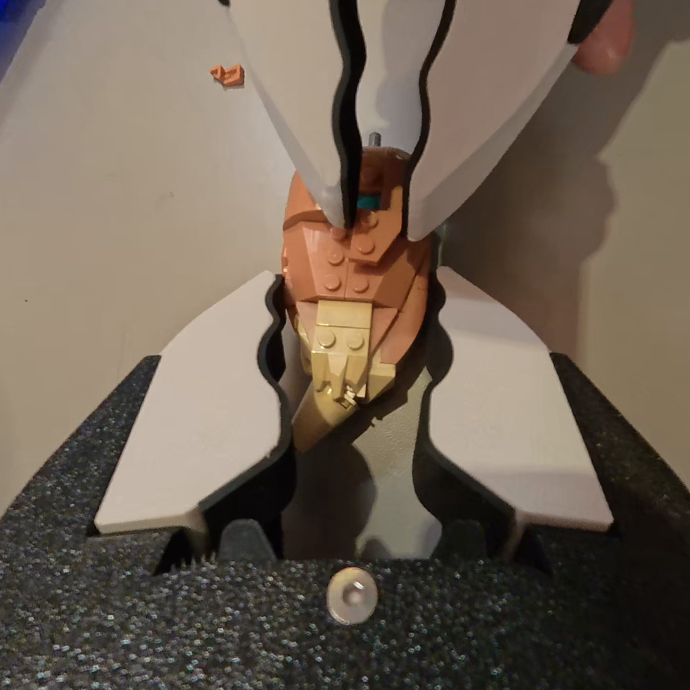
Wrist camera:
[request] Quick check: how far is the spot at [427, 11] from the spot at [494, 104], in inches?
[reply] 5.6 in
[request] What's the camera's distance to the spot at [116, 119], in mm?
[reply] 195 mm
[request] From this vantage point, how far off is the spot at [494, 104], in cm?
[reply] 7.9 cm
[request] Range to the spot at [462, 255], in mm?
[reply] 153 mm
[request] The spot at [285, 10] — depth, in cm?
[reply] 7.7 cm
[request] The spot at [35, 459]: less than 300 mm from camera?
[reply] Yes
